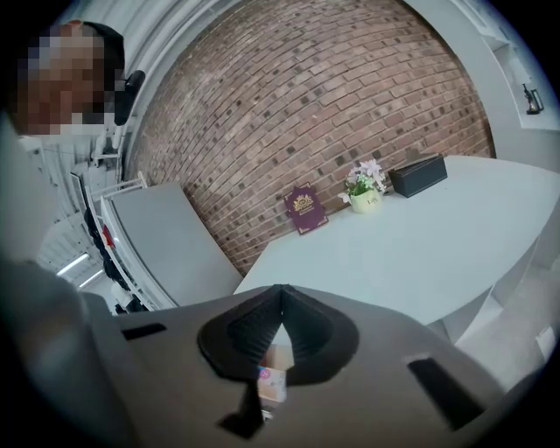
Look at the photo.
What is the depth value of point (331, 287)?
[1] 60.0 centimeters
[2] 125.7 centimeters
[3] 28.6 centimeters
[3]
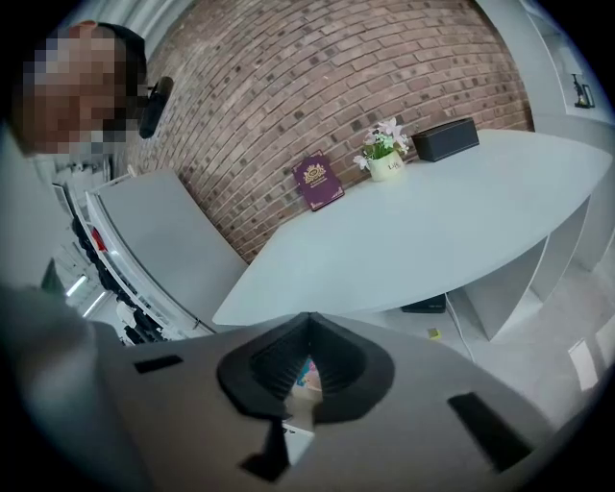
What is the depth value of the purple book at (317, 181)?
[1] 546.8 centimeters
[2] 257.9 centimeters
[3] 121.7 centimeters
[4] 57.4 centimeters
[4]
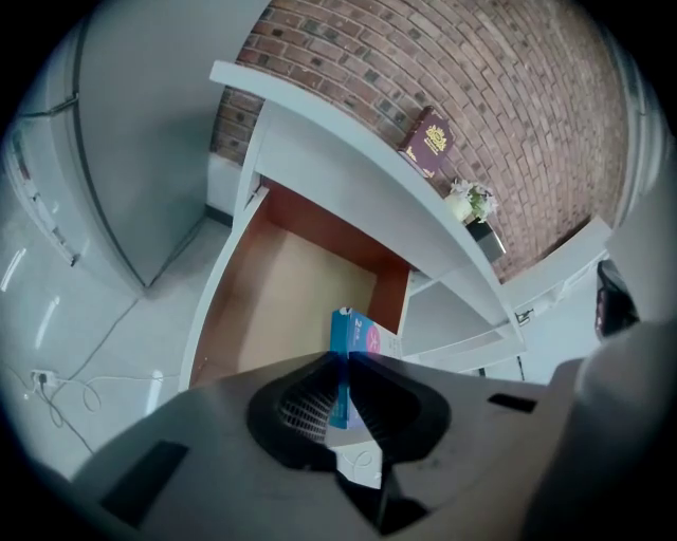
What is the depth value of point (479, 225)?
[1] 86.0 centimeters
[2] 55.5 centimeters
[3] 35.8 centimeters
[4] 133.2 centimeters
[2]
